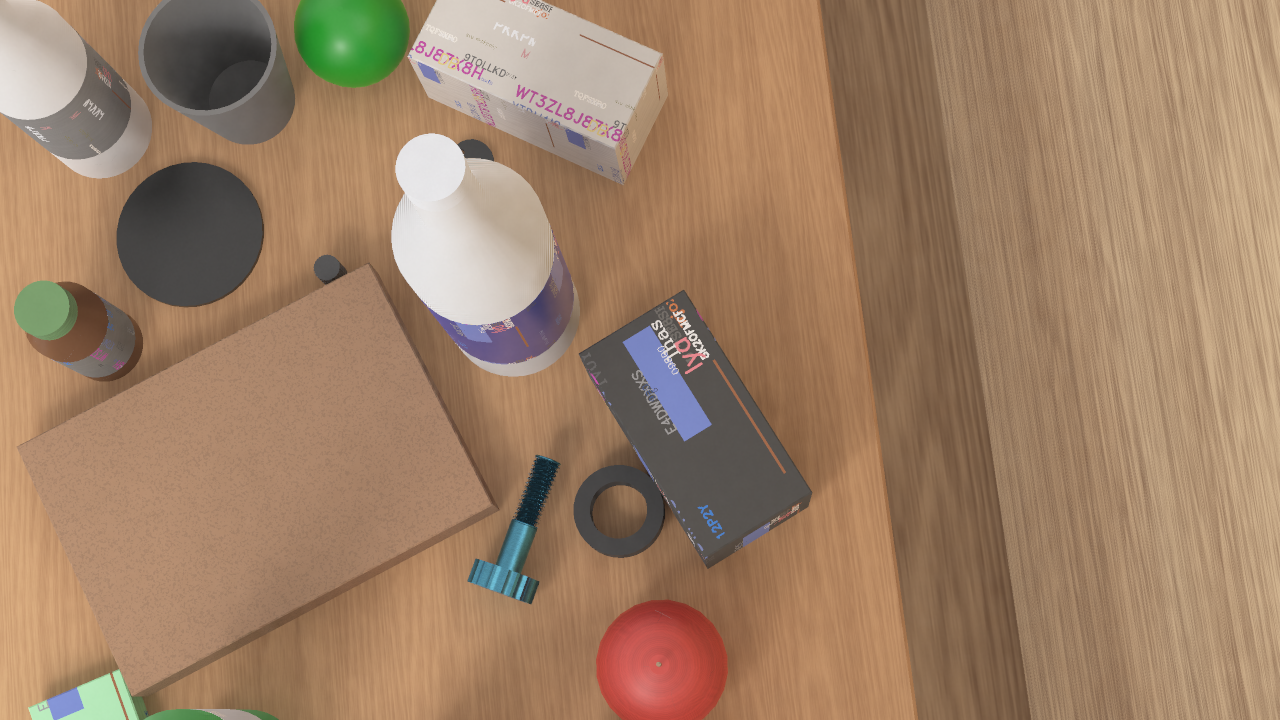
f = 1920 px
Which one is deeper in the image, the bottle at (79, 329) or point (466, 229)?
the bottle at (79, 329)
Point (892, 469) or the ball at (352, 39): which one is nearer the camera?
the ball at (352, 39)
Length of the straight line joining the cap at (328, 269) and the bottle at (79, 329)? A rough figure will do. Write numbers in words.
one hundred forty-four millimetres
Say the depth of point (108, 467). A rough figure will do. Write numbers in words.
one thousand seventy-eight millimetres
